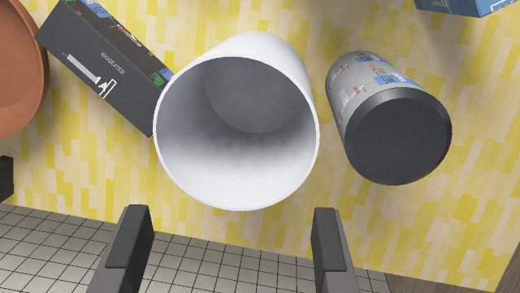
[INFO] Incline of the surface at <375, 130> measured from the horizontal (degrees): 0
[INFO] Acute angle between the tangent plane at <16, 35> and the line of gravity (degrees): 90
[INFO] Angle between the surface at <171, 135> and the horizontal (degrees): 90
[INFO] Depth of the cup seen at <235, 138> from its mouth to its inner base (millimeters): 124
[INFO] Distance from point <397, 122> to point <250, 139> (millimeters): 153
